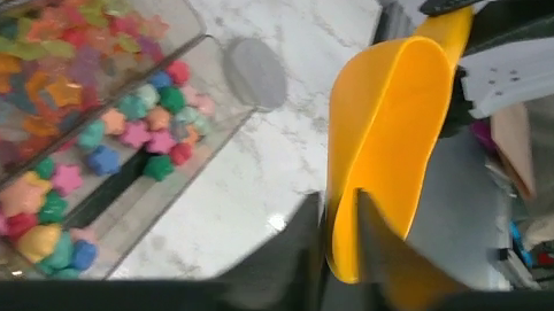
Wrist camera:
Input: Where is the candies left-right relative to the gripper fingers, and how far? Report lengths in inches.
Output: left: 7.0 inches
Input: Is the candies beyond where the jaws end up after a 9.5 inches advance along their pointing direction?
Output: no
Input: How far laterally do the gripper fingers have to travel to be aligned with the scoop? Report lengths in inches.
Output: right: 0.9 inches
Input: Along the approach axis only, how far from the fingertips to the scoop? Report lengths in inches.
Output: 2.4 inches
